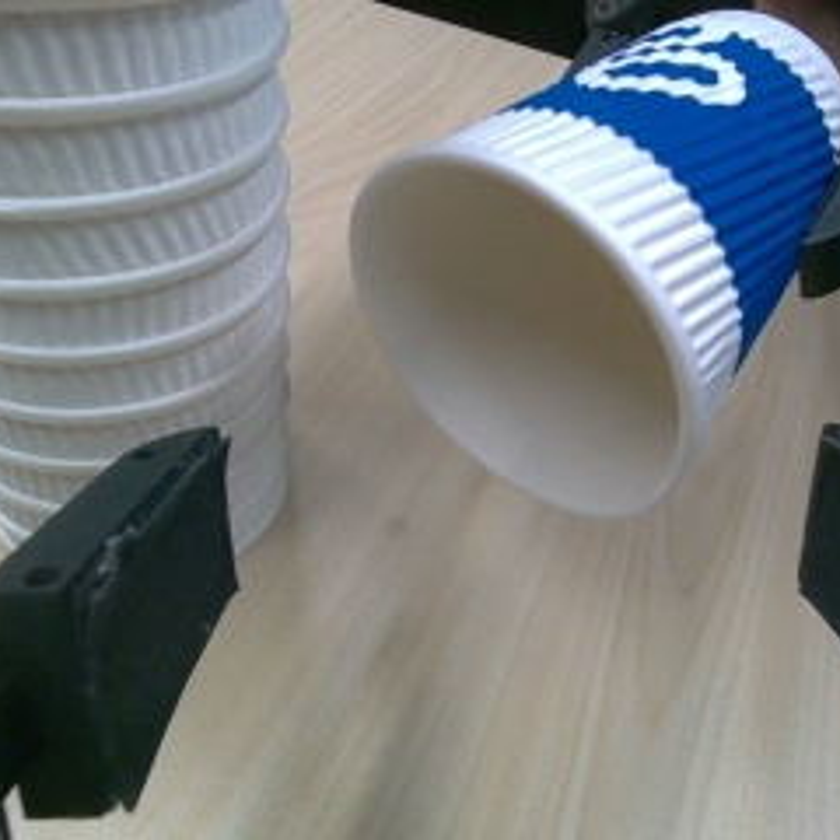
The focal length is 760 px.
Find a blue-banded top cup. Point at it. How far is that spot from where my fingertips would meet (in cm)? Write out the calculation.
Where the fingertips would meet: at (509, 470), depth: about 11.4 cm
Blue-banded top cup: at (575, 236), depth: about 12.0 cm
Ahead = object depth - fingertip depth = 12.0 - 11.4 = 0.6 cm
Right of the fingertips: about 1.1 cm
Down from the fingertips: about -3.7 cm
Total distance = sqrt(ahead^2 + right^2 + down^2) = sqrt(0.6^2 + 1.1^2 + (-3.7)^2) = 3.9 cm
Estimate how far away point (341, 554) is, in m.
0.205
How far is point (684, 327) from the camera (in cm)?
11.3
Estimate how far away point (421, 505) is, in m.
0.221
